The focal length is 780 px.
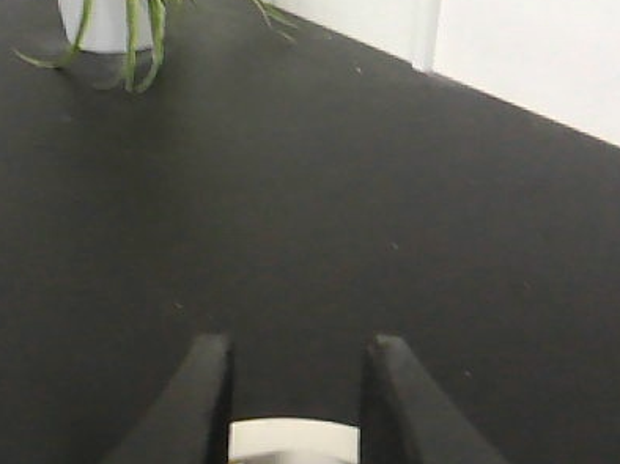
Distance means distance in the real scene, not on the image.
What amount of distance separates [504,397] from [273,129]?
18.30 inches

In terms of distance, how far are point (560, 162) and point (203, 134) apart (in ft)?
1.281

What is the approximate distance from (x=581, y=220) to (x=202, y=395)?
672 mm

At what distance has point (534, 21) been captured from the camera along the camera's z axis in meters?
0.913

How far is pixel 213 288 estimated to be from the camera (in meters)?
0.611

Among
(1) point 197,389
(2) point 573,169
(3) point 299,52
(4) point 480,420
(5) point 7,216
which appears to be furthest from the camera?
(3) point 299,52

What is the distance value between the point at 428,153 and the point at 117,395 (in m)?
0.460

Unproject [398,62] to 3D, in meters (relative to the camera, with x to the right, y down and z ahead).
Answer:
(0.128, -0.246, 1.111)

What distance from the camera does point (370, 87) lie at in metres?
1.013

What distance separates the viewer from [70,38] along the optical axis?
3.723 feet

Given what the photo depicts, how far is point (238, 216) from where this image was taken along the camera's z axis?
711 millimetres

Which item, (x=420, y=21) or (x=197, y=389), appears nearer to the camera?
(x=197, y=389)

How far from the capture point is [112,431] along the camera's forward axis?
1.572 ft

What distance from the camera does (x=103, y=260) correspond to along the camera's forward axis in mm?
645

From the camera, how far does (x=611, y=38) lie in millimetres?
834

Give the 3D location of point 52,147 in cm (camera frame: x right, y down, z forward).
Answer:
(-27.8, -9.2, 83.3)

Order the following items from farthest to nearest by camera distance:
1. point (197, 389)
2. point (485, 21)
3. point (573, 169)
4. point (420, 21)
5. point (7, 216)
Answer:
point (420, 21), point (485, 21), point (573, 169), point (7, 216), point (197, 389)

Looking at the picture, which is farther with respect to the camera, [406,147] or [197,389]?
[406,147]

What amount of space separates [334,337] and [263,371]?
0.207 ft

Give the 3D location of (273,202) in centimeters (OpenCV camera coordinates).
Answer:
(-3.5, -2.9, 73.5)

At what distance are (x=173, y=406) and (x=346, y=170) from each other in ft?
2.321

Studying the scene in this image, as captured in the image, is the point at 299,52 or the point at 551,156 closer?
the point at 551,156

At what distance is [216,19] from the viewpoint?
4.186ft
